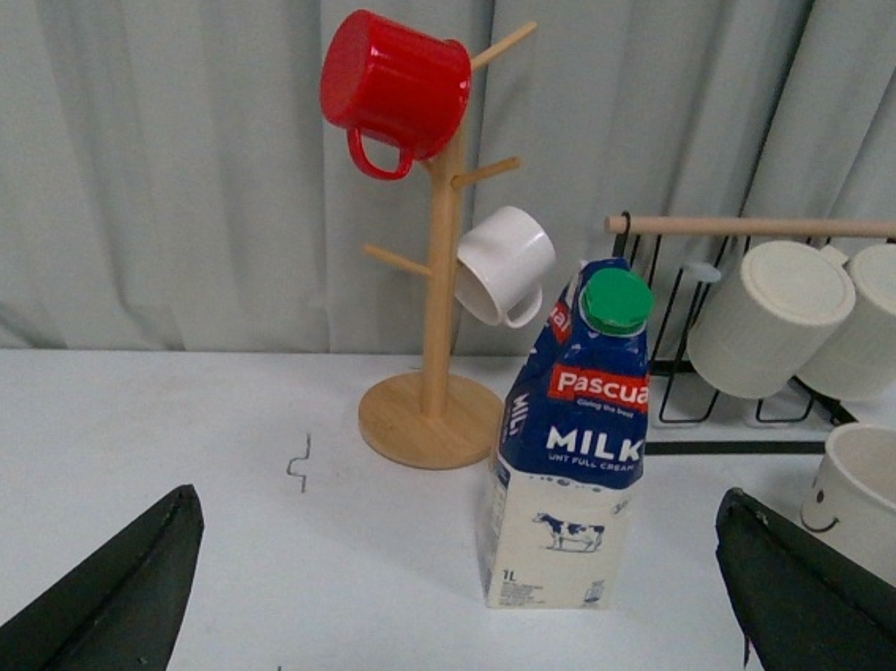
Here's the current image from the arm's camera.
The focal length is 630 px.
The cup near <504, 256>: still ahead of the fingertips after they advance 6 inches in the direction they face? yes
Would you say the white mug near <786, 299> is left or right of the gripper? right
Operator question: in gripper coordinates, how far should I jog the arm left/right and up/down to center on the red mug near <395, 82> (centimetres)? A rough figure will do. left 1 centimetre and up 3 centimetres
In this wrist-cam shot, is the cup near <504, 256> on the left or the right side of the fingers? right
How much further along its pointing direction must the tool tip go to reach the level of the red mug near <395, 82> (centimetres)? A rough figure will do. 31 centimetres
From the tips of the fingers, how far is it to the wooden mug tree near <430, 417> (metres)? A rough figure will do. 0.43 metres
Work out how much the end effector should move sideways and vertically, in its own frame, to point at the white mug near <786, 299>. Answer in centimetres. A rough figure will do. right 26 centimetres and down 11 centimetres
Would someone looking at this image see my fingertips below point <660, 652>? no
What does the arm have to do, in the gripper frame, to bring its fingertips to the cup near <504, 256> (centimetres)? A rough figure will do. right 8 centimetres, down 10 centimetres and forward 37 centimetres
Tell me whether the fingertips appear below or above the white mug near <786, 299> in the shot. below
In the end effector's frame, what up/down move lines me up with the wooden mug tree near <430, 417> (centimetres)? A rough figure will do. down 24 centimetres
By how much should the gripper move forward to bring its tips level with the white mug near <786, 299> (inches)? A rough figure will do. 12 inches
